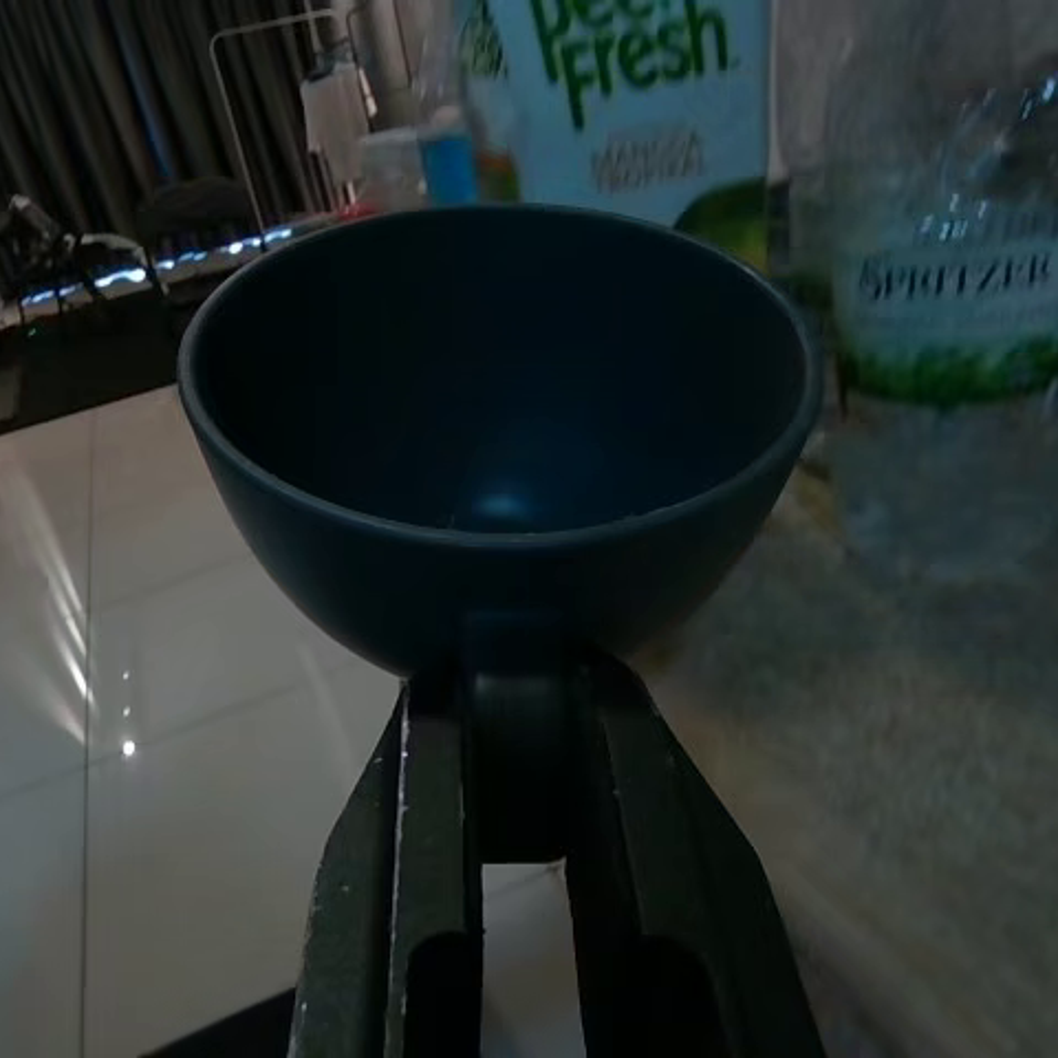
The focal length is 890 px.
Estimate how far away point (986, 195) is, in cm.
21.8
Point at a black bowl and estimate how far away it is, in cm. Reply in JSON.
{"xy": [508, 413], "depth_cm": 17.2}
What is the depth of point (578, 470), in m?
0.171
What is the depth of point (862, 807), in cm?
19.3
